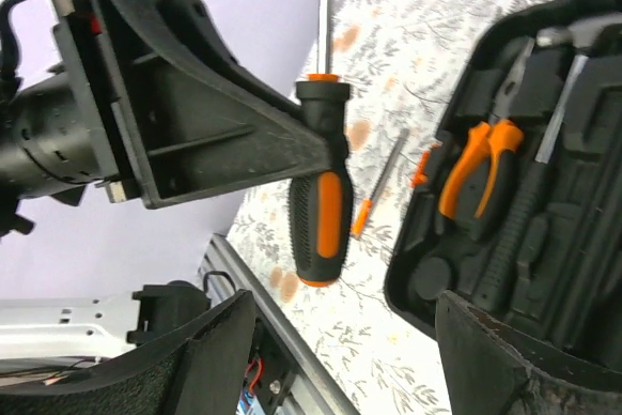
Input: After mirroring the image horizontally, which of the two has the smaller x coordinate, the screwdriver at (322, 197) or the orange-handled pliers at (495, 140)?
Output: The orange-handled pliers.
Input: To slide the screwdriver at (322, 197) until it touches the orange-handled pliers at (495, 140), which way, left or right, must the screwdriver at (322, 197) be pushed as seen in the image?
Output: Right.
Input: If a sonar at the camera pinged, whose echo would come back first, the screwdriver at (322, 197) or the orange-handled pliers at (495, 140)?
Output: The screwdriver.
